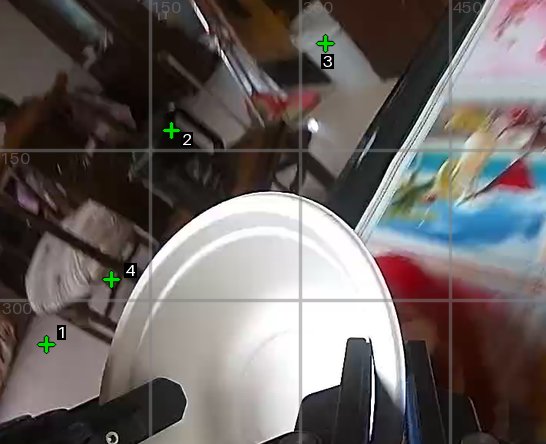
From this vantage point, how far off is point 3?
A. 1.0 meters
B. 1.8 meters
B. 1.8 meters
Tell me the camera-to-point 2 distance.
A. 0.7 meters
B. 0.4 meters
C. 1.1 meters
C. 1.1 meters
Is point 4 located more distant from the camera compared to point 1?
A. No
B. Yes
A. No
